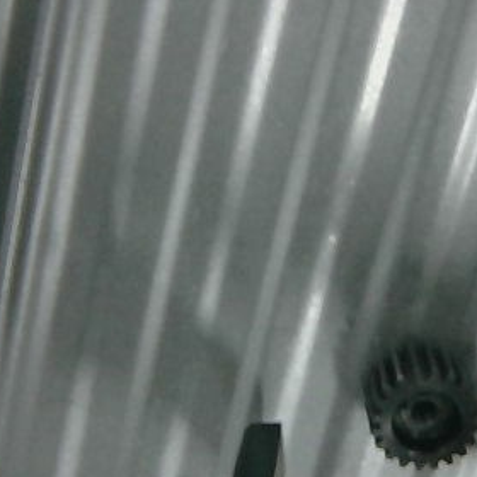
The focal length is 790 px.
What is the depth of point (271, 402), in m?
0.156
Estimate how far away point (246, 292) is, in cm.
15.0
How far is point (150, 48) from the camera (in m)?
0.138
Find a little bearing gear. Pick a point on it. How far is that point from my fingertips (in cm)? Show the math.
Where the fingertips would meet: at (390, 469), depth ≈ 16.0 cm
Little bearing gear: at (418, 389), depth ≈ 14.4 cm
Forward = object depth − fingertip depth = 14.4 − 16.0 = -1.6 cm
Right of the fingertips ≈ 0.4 cm
Down from the fingertips ≈ -2.0 cm
Total distance = √(forward² + right² + down²) = √((-1.6)² + 0.4² + (-2.0)²) = 2.6 cm
